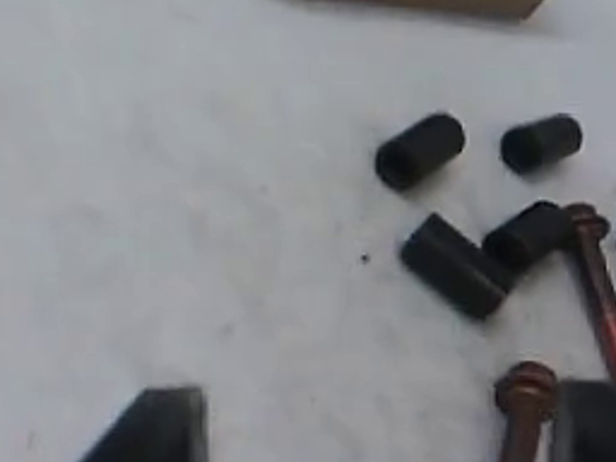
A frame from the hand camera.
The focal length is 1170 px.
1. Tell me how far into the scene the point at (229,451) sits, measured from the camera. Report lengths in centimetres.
Roughly 29.9 centimetres from the viewpoint.
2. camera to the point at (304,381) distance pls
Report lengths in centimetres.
I'd say 32.7 centimetres.
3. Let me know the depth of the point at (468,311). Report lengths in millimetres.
About 382 millimetres from the camera.
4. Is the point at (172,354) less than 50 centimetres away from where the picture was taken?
yes
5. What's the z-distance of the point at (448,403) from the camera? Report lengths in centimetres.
Roughly 35.1 centimetres from the viewpoint.
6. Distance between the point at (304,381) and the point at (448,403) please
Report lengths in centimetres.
Straight line: 5.0 centimetres.
